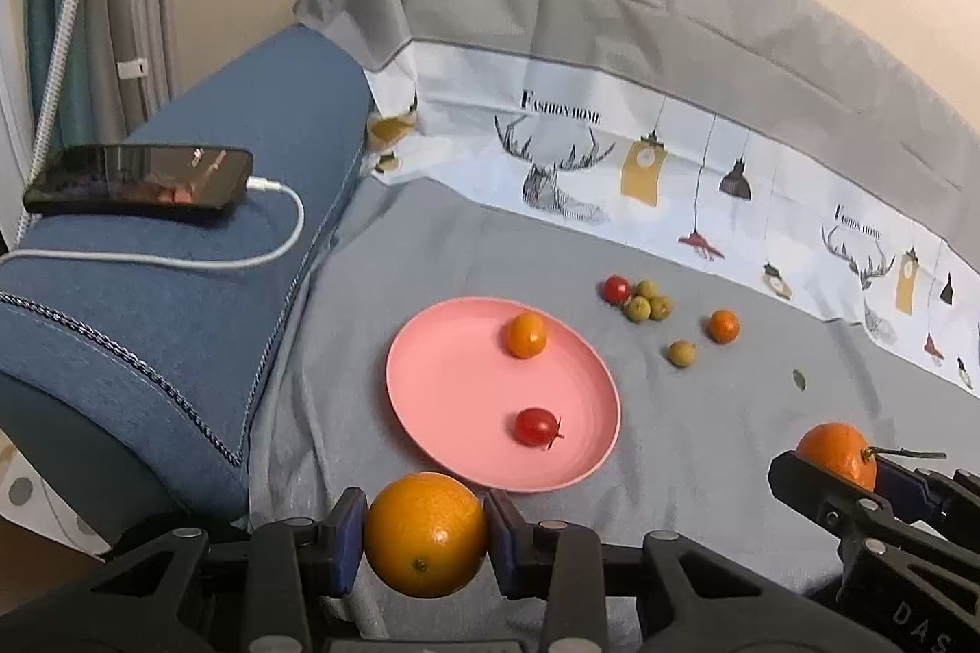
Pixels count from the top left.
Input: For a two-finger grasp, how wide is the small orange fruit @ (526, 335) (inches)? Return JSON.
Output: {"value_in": 1.5}
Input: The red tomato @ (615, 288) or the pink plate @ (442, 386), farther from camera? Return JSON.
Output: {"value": "red tomato"}
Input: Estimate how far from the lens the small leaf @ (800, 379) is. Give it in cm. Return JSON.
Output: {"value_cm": 50.6}
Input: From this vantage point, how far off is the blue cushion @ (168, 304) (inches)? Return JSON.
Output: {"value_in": 10.0}
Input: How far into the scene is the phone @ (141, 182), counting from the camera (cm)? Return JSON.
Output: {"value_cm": 27.5}
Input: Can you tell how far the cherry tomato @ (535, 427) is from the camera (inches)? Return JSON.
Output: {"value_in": 15.1}
